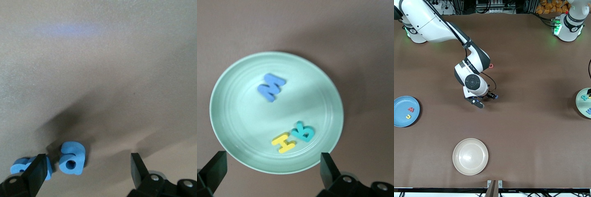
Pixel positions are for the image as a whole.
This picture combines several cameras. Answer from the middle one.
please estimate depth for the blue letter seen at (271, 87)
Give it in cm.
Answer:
23.8 centimeters
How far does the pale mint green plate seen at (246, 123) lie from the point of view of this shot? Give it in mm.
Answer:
262 millimeters
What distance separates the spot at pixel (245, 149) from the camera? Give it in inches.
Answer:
10.6 inches
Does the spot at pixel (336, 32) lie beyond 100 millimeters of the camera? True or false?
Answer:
True
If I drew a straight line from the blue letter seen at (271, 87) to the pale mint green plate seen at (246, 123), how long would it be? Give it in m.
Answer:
0.079 meters
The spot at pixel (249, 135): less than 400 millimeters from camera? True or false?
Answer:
True
